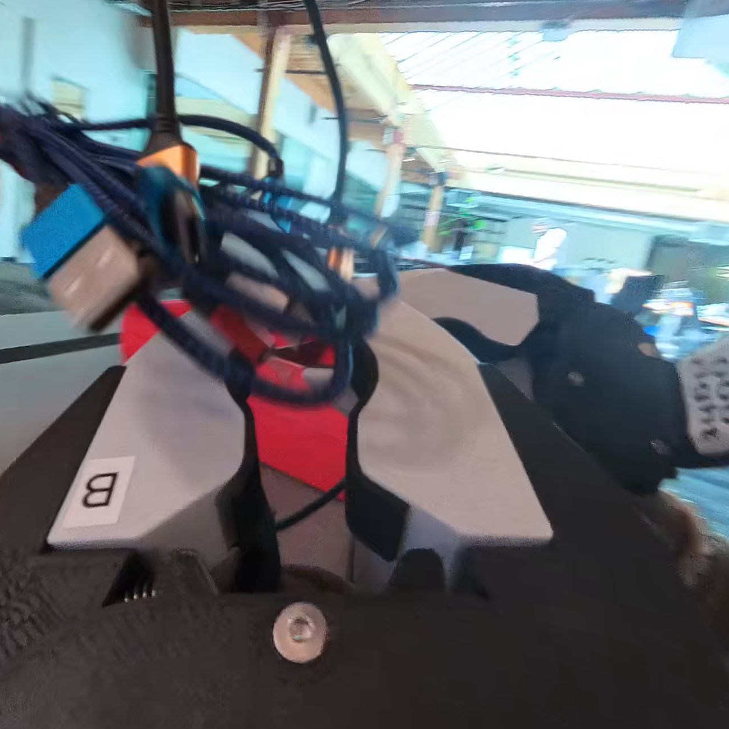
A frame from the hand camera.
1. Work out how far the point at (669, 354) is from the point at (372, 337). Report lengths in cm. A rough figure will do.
~526 centimeters
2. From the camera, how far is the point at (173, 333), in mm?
~80 millimeters
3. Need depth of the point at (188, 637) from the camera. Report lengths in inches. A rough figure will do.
~2 inches
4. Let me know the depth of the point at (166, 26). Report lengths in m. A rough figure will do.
~0.11 meters
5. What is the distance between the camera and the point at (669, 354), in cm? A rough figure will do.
~461 centimeters
